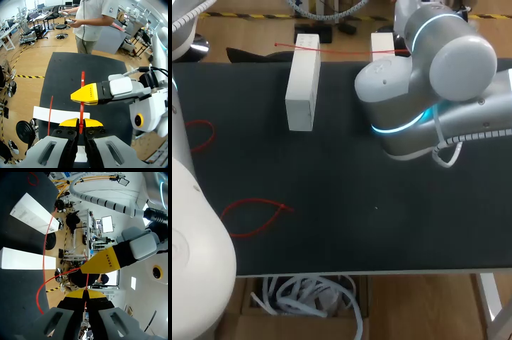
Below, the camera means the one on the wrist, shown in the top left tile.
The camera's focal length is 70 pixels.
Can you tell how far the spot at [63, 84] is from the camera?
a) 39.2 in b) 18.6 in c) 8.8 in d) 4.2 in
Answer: b
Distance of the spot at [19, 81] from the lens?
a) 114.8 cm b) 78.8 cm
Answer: a
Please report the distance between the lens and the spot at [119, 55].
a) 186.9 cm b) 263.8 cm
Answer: a
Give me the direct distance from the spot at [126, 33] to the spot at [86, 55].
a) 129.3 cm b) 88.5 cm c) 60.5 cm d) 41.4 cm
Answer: a
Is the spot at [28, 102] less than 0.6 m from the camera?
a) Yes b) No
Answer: b
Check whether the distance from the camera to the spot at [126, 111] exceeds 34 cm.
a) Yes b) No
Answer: a
